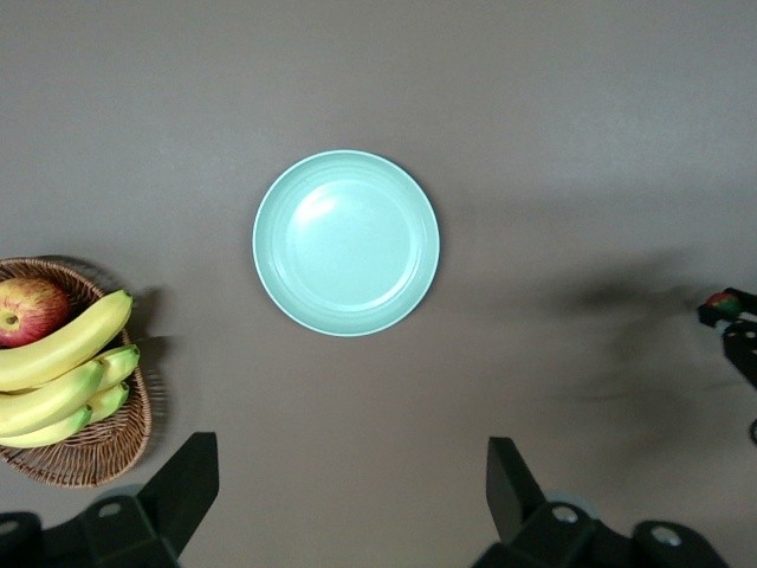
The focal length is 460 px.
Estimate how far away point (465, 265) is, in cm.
51.4
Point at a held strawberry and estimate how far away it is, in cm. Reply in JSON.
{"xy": [723, 308], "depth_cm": 45.0}
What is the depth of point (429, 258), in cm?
49.5
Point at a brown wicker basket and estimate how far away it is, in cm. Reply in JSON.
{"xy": [84, 459], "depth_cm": 55.5}
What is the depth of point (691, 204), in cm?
49.7
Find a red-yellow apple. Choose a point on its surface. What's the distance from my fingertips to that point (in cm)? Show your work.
Where the fingertips would meet: at (353, 462), depth ≈ 16.4 cm
Red-yellow apple: at (28, 310), depth ≈ 46.0 cm
Ahead = object depth − fingertip depth = 46.0 − 16.4 = 29.6 cm
Right of the fingertips ≈ -34.7 cm
Down from the fingertips ≈ -4.0 cm
Straight-line distance = √(ahead² + right² + down²) = √(29.6² + (-34.7)² + (-4.0)²) = 45.8 cm
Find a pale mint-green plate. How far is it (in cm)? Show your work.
Pixel: (345, 241)
Edge pixels: (252, 243), (440, 243)
Span in the image = 440 − 252 = 188 px
Physical span ≈ 20.1 cm
Depth = focal length × physical span ÷ span in the image = 460 × 20.1 ÷ 188 = 49.2 cm
